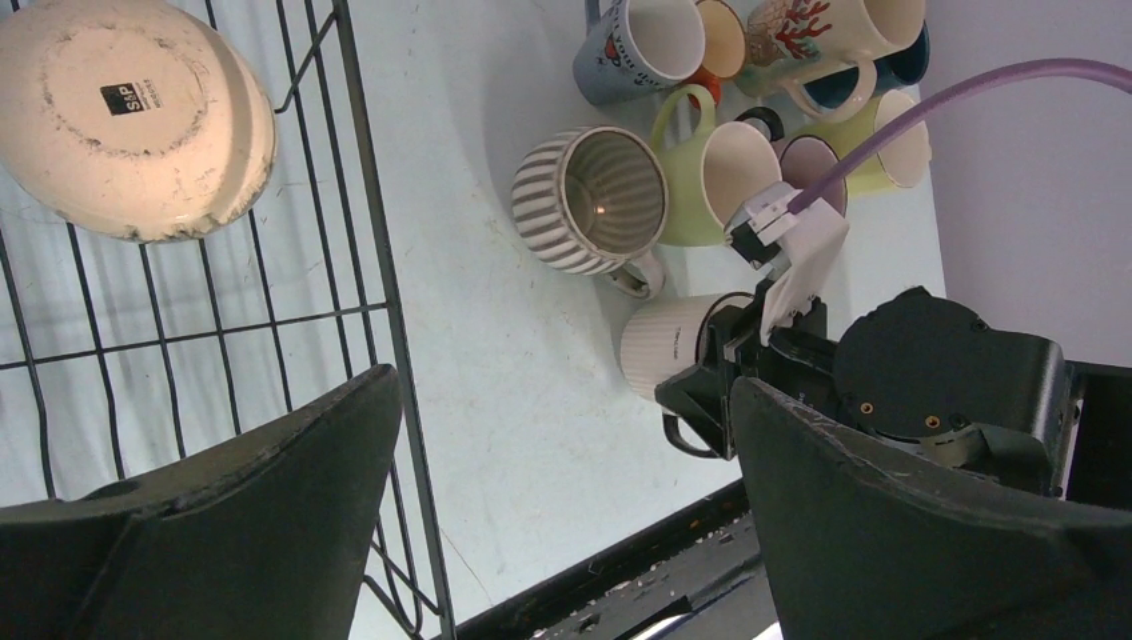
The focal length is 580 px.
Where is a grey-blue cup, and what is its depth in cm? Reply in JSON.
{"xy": [638, 56], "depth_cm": 37.0}
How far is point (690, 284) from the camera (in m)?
0.506
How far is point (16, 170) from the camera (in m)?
0.213
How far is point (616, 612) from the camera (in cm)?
46.1
